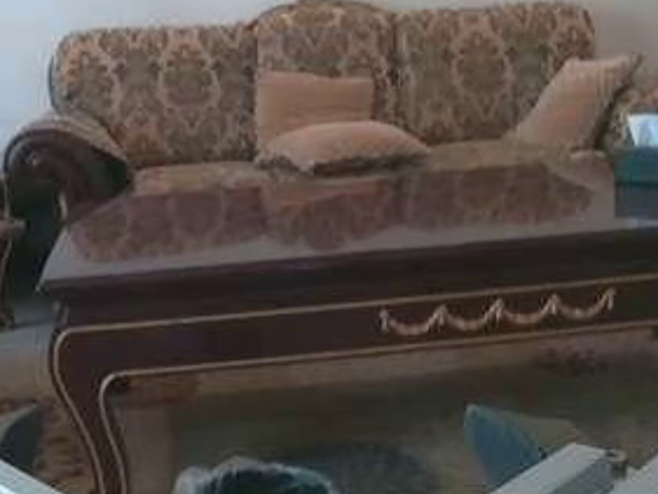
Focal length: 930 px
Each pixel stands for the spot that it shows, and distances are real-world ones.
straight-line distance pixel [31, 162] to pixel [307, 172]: 0.85 meters
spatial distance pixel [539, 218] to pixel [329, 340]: 0.50 meters
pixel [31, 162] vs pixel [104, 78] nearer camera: pixel [31, 162]
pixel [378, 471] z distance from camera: 1.97 meters
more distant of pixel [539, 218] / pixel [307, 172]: pixel [307, 172]
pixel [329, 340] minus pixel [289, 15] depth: -1.77 meters
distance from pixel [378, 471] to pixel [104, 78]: 1.96 meters
